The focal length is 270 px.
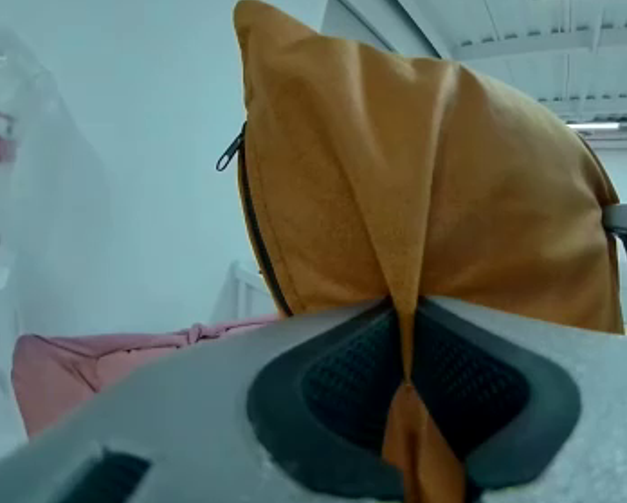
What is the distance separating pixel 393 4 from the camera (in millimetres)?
1533

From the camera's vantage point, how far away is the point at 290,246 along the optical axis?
0.125 metres

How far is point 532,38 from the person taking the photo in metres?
1.447

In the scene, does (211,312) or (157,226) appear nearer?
(157,226)

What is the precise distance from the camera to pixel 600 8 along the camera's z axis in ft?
2.187

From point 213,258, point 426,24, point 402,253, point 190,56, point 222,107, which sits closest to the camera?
point 402,253

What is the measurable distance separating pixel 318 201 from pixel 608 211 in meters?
0.256

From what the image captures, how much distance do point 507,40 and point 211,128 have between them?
2791 mm

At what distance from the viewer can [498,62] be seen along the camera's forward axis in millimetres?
2057

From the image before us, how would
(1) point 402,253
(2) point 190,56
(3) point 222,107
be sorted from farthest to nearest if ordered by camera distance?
(3) point 222,107, (2) point 190,56, (1) point 402,253

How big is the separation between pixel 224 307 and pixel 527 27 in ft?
10.371

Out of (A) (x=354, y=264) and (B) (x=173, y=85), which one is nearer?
(A) (x=354, y=264)

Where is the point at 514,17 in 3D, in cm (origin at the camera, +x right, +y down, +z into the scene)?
(164.5, -197.4, 130.6)

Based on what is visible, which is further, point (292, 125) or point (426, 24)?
point (426, 24)

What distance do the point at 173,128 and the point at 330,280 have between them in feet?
3.524

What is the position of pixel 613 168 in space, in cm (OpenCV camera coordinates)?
(471.4, -96.7, 251.0)

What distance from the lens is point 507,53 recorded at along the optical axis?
168.0 cm

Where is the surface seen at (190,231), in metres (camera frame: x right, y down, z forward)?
(-0.478, -0.058, 1.095)

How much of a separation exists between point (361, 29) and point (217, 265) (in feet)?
6.212

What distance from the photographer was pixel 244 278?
1222 millimetres

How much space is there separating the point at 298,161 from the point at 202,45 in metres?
1.163

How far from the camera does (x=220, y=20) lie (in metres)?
0.892

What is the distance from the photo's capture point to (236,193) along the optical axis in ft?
3.900
